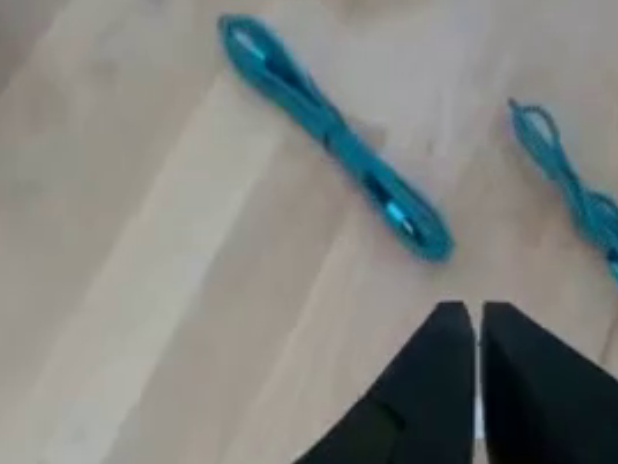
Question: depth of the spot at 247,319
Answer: 14.1 in.

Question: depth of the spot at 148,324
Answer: 14.2 in.

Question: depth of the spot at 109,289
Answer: 14.4 in.

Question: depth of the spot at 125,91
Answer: 15.7 in.

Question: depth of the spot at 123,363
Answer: 14.0 in.

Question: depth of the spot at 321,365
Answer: 13.8 in.

